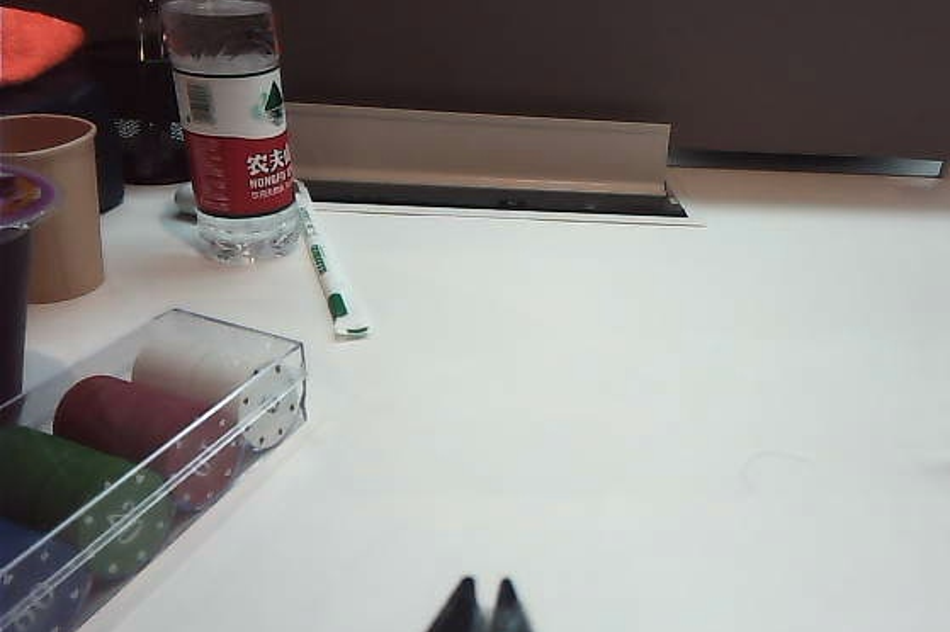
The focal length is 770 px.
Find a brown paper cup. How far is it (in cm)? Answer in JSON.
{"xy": [55, 265], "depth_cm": 44.4}
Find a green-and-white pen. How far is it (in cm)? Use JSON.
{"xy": [352, 323], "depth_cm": 44.9}
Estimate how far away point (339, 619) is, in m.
0.276
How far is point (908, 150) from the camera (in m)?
0.767
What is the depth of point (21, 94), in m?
0.489
